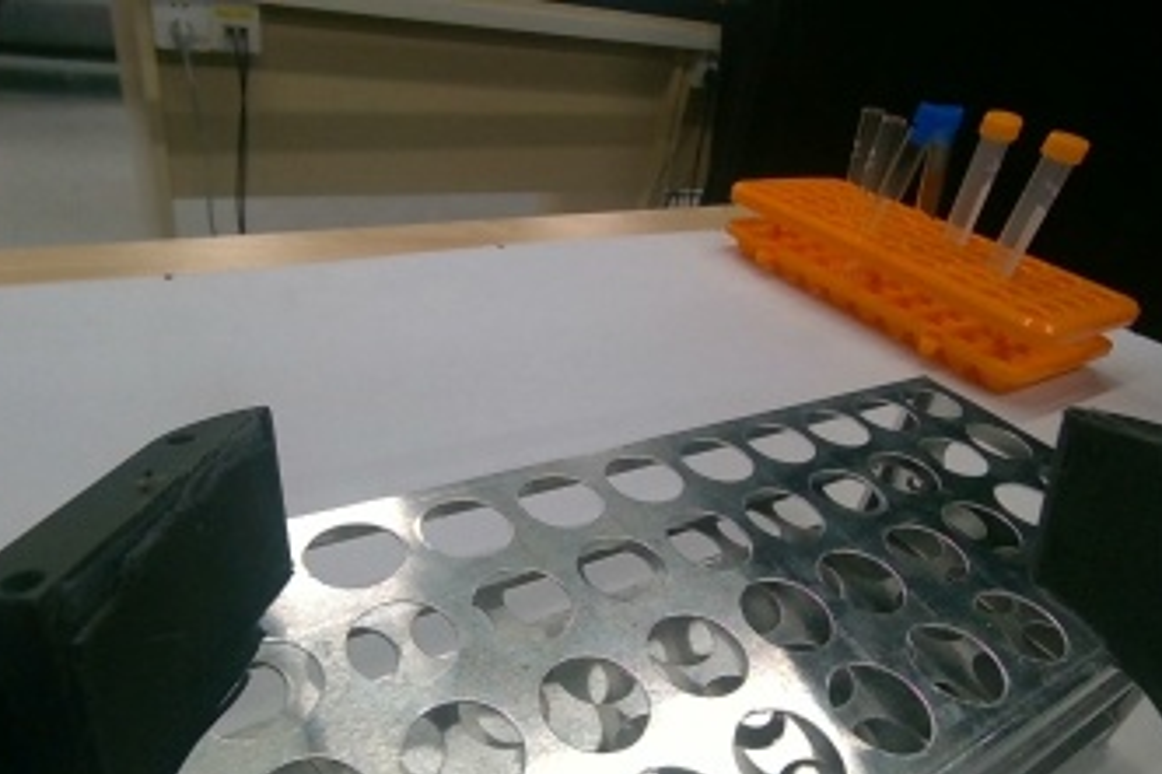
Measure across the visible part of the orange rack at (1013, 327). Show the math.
True span ≈ 23.4 cm
Edge pixels: (752, 218), (1093, 356)
Apparent span = sqrt((1093 - 752)^2 + (356 - 218)^2) = 368 px
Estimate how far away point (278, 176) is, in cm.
154.5
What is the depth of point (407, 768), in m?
0.112
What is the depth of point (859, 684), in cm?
13.8
